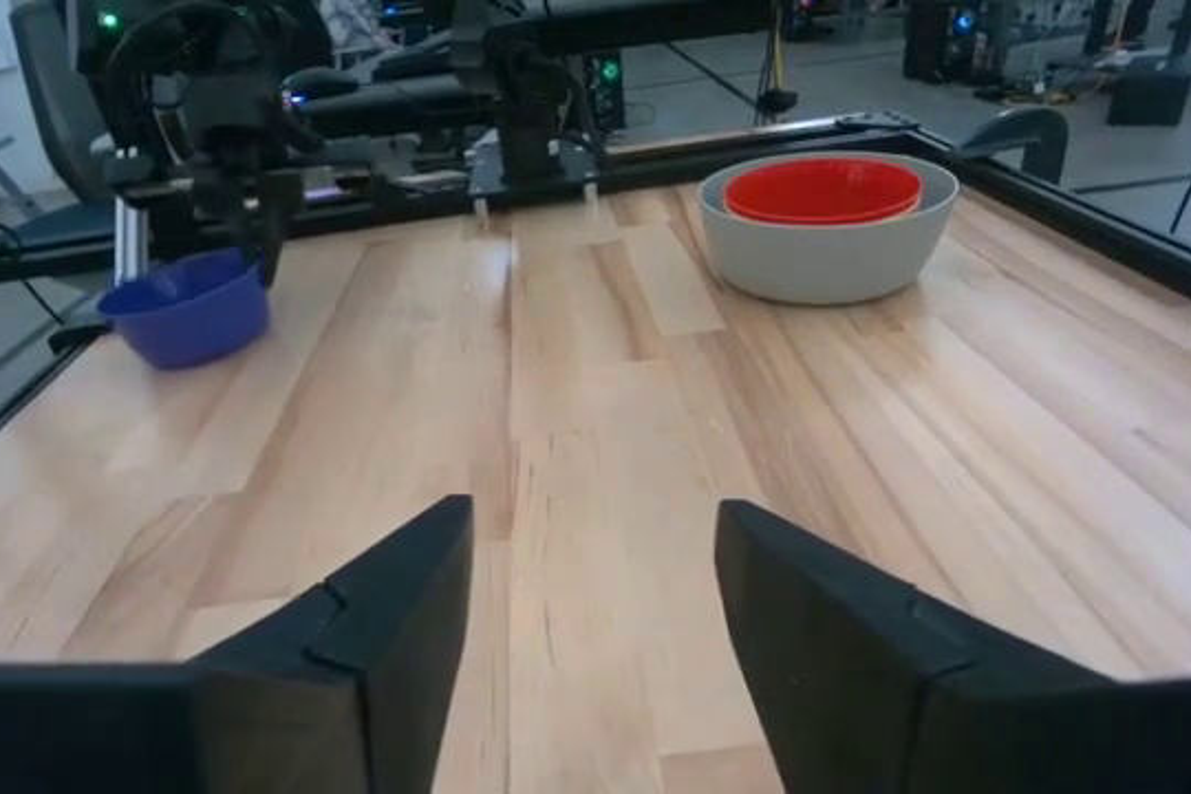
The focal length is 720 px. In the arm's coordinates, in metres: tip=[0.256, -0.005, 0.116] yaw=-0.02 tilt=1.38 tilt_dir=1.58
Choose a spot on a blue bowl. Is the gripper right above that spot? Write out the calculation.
Blue bowl: at (186, 312)
Spot straight below the gripper: below the image
Error right in the image ≈ -0.262 m
Error up in the image ≈ 0.347 m
Image right, in the arm's axes = (cos(yaw), sin(yaw)) = (cos(-0.02), sin(-0.02)) = (1.000, -0.020)
Image up, in the arm's axes = (-sin(yaw), cos(yaw)) = (0.020, 1.000)
Move = error right × image right + error up × image up = -0.262 × (1.000, -0.020) + 0.347 × (0.020, 1.000) = (-0.255, 0.352) m
Target = tip + move = (0.256, -0.005) + (-0.255, 0.352) = (0.001, 0.347) m
Distance to move = √((-0.255)² + 0.352²) = 0.435 m
Lined up (within 0.02 m)? 0.435 ≥ 0.02, so no
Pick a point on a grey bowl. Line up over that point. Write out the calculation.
Grey bowl: at (819, 265)
Spot straight below the gripper: below the image
Error right in the image ≈ 0.142 m
Error up in the image ≈ 0.326 m
Image right, in the arm's axes = (cos(yaw), sin(yaw)) = (cos(-0.02), sin(-0.02)) = (1.000, -0.020)
Image up, in the arm's axes = (-sin(yaw), cos(yaw)) = (0.020, 1.000)
Move = error right × image right + error up × image up = 0.142 × (1.000, -0.020) + 0.326 × (0.020, 1.000) = (0.149, 0.323) m
Target = tip + move = (0.256, -0.005) + (0.149, 0.323) = (0.405, 0.318) m
Distance to move = √(0.149² + 0.323²) = 0.356 m
Lined up before moving (within 0.02 m)? 0.356 ≥ 0.02, so no
